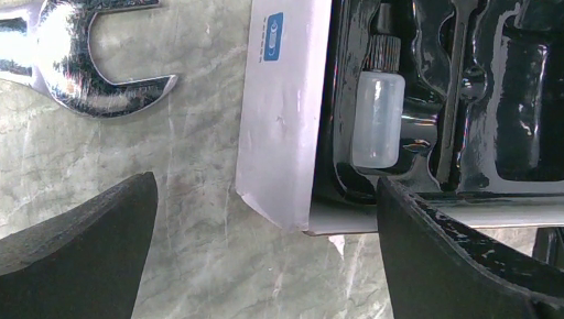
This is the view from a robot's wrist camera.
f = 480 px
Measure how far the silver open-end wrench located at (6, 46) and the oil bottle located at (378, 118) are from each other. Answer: Between the silver open-end wrench located at (6, 46) and the oil bottle located at (378, 118), the distance is 121 millimeters.
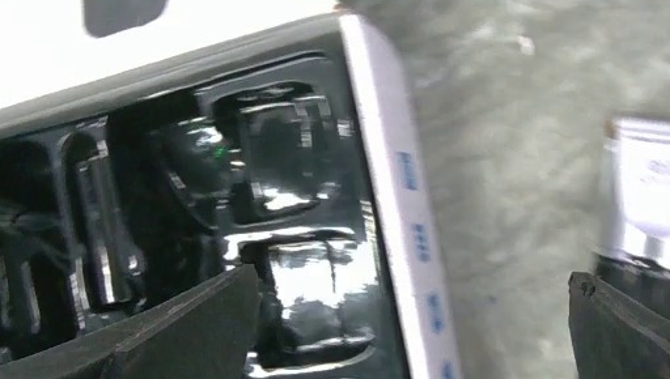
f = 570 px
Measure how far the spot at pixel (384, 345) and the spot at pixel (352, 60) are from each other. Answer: Between the spot at pixel (384, 345) and the spot at pixel (352, 60), the distance is 107 millimeters.
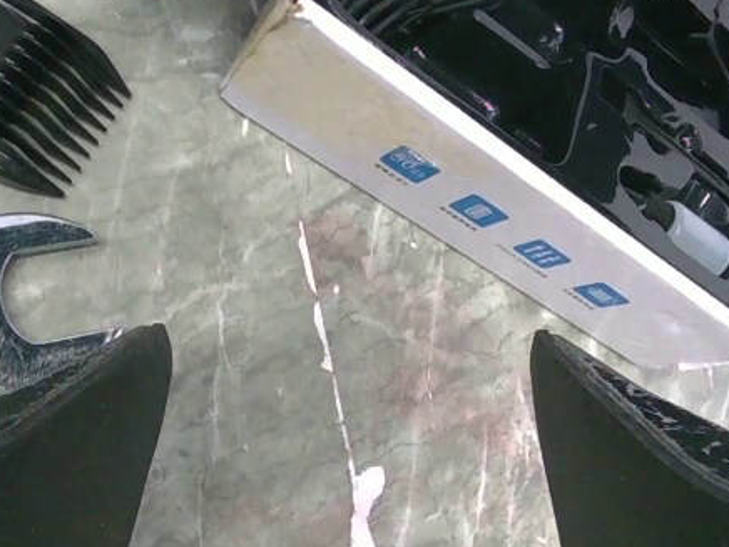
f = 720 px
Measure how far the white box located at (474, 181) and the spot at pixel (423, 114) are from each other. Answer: Between the white box located at (474, 181) and the spot at pixel (423, 114), the distance is 32 millimeters.
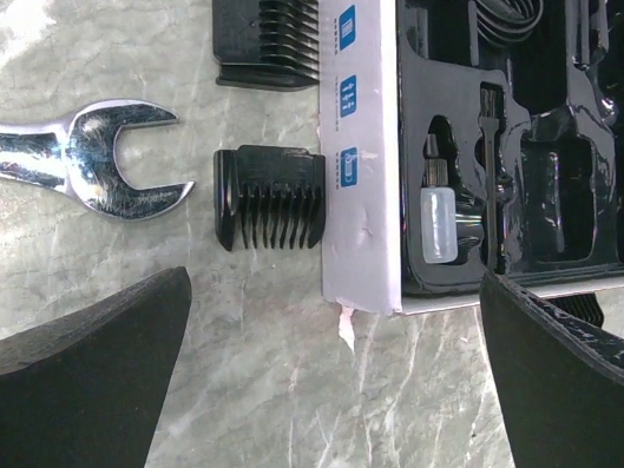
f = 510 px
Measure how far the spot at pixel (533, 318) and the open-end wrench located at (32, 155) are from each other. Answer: Between the spot at pixel (533, 318) and the open-end wrench located at (32, 155), the distance is 175 millimeters.
